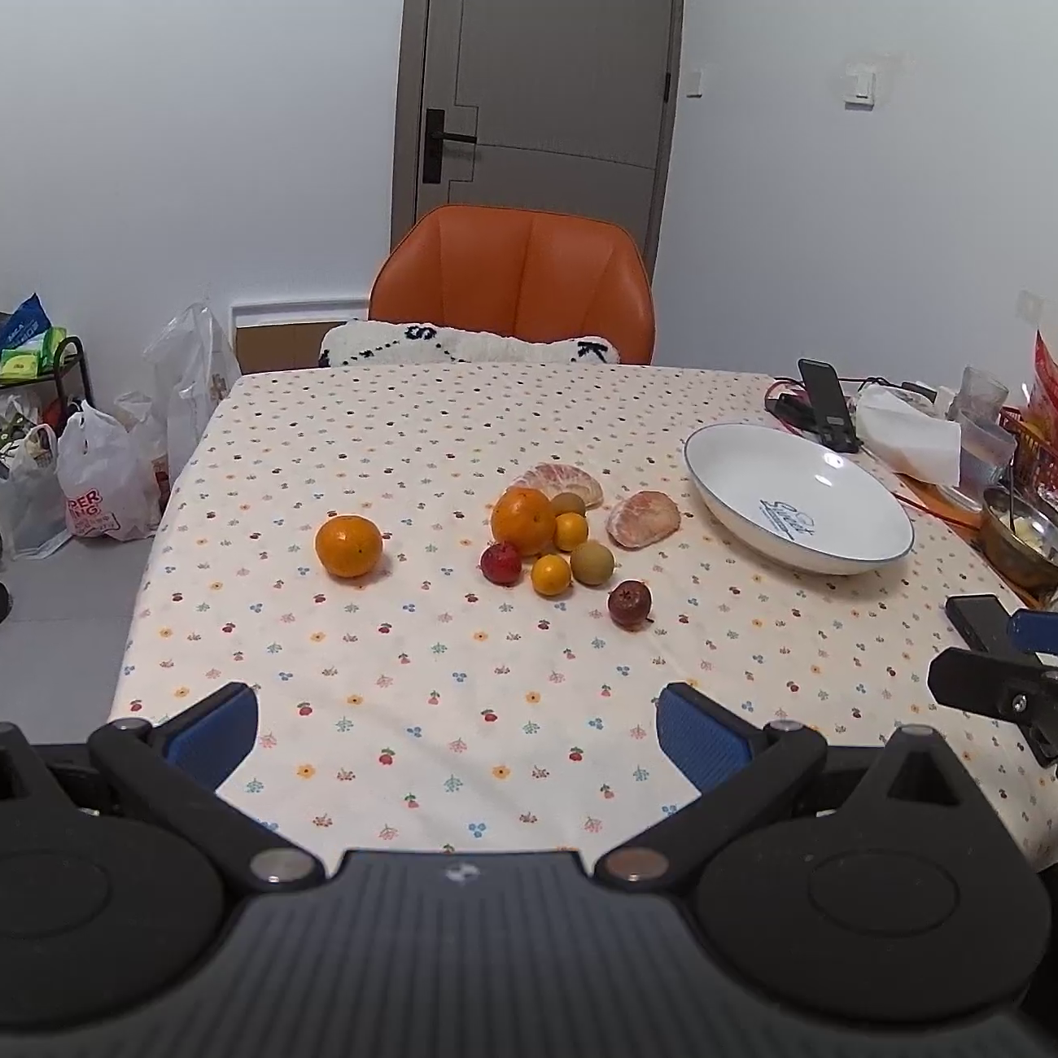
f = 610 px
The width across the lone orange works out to 41 mm.
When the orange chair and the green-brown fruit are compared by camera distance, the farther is the orange chair.
